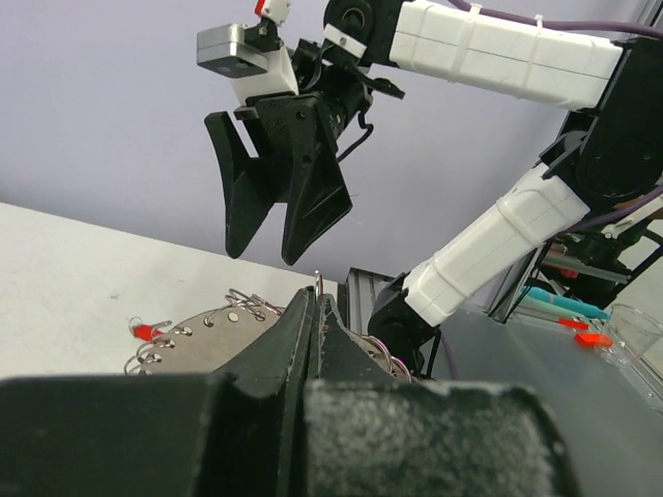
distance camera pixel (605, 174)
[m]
around 0.332 meters

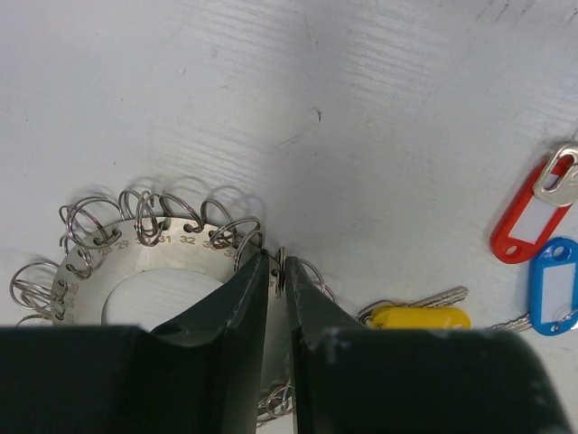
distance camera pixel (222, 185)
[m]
around 0.151 meters

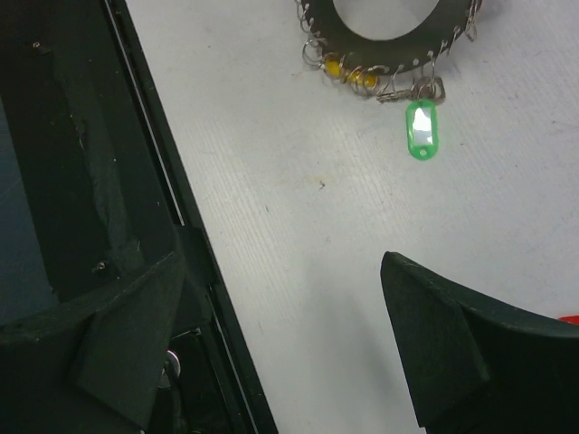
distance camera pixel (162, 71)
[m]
around 0.337 meters

